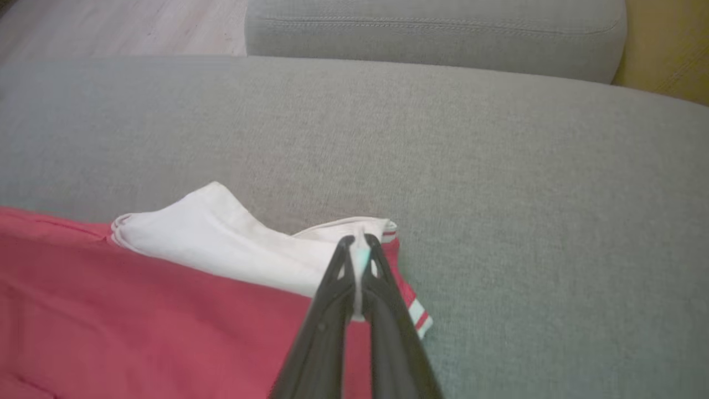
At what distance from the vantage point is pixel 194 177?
23.2cm

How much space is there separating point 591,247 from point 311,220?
0.651ft

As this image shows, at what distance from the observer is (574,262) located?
0.18 metres

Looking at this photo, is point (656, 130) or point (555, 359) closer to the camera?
point (555, 359)

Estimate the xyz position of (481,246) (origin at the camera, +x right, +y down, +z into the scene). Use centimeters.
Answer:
(8.8, 1.8, 18.9)

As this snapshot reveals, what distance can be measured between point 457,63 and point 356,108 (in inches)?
8.08

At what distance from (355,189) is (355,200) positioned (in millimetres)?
10

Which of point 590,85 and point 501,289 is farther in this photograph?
point 590,85

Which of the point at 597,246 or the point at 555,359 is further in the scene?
the point at 597,246

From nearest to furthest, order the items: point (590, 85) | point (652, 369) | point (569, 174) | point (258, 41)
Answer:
point (652, 369) → point (569, 174) → point (590, 85) → point (258, 41)

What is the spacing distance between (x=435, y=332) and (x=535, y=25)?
1.261 ft

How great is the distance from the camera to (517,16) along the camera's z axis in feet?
1.06

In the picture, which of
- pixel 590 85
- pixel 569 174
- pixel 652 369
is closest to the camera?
pixel 652 369

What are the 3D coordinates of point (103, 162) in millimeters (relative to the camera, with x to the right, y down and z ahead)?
(-242, -57, 254)

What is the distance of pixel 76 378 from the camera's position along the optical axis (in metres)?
0.18

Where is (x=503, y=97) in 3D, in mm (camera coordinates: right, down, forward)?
(137, -114, 248)

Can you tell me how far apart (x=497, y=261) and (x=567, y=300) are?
0.158 ft

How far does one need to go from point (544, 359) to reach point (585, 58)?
0.38 meters

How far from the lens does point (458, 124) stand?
23.5 cm

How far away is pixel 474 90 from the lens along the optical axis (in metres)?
0.26

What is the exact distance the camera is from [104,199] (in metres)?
0.23

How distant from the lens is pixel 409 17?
34.6 cm

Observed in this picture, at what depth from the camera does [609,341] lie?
163 millimetres
